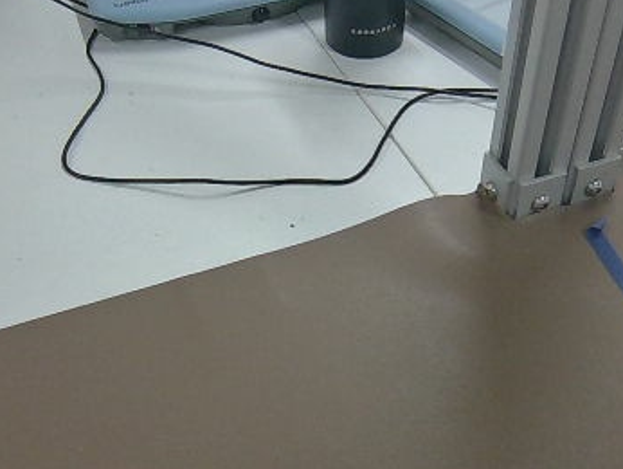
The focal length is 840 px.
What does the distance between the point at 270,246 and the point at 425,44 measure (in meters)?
0.28

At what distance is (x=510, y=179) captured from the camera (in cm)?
41.8

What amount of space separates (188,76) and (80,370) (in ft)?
1.37

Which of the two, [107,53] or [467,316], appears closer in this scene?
[467,316]

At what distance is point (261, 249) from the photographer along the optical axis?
1.925 ft

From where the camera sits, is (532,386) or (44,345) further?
(44,345)

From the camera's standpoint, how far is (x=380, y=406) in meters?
0.35

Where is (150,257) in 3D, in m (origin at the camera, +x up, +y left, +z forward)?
(-0.016, 0.112, 0.586)

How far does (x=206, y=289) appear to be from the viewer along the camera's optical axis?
0.41 metres

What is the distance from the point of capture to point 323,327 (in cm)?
39.0

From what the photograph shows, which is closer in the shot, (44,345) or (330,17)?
(44,345)

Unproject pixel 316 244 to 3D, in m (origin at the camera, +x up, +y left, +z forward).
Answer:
(-0.005, -0.002, 0.430)

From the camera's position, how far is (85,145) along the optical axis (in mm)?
681

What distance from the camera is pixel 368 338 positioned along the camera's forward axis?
0.38 m

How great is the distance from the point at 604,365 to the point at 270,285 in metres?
0.16

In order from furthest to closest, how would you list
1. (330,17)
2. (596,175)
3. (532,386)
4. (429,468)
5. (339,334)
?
1. (330,17)
2. (596,175)
3. (339,334)
4. (532,386)
5. (429,468)

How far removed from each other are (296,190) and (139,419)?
0.30 meters

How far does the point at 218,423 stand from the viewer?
35.2 centimetres

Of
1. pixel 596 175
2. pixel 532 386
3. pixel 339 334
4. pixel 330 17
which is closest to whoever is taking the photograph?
pixel 532 386

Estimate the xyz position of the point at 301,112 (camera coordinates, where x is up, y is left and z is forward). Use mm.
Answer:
(100, 8, 701)

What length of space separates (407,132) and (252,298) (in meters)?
0.31

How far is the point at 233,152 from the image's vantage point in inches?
26.25

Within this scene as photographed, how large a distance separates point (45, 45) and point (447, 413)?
58.9 centimetres
